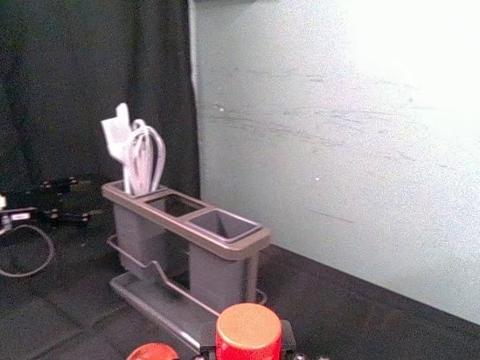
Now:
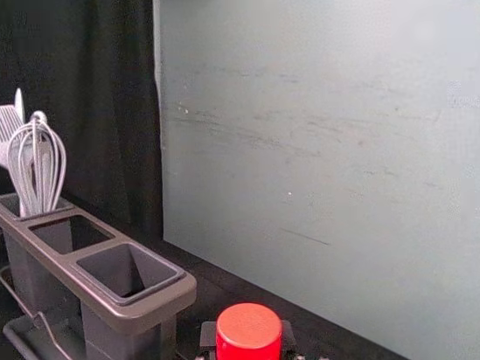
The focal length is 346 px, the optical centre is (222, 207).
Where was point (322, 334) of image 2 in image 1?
[351, 285]
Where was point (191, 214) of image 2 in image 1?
[227, 201]
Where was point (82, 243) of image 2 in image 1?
[179, 213]
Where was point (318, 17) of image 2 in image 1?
[339, 24]
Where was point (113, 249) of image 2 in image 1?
[207, 214]
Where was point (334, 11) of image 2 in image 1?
[353, 19]
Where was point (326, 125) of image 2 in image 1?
[348, 117]
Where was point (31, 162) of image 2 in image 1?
[136, 156]
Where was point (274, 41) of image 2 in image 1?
[300, 45]
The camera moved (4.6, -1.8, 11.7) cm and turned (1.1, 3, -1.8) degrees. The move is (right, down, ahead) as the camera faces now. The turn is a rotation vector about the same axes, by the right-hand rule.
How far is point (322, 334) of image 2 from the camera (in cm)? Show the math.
Match in image 1: (351, 285)
Lens distortion: small
Corrected for the turn = (351, 285) rotated by (-1.1, -3, 1.8) degrees = (329, 294)
Parallax in y = 294 - 334 = -40 px
Pixels from centre = 294 - 207 = 87 px
Depth = (focal length * move down - pixels from centre * move ahead) / parallax = (346 * (-1.8) - 87 * 11.7) / (-40) = (-622.8 - 1017.9) / (-40) = -1640.7 / (-40) = 41.0 cm
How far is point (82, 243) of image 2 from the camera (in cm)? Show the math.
Match in image 1: (179, 213)
Lens distortion: small
Corrected for the turn = (179, 213) rotated by (-1.1, -3, 1.8) degrees = (160, 218)
Parallax in x = 160 - 82 = 78 px
Pixels from centre = 160 - 222 = -62 px
Depth = (focal length * move right - pixels from centre * move ahead) / parallax = (346 * 4.6 - (-62) * 11.7) / 78 = (1591.6 - (-725.4)) / 78 = 2317 / 78 = 29.7 cm
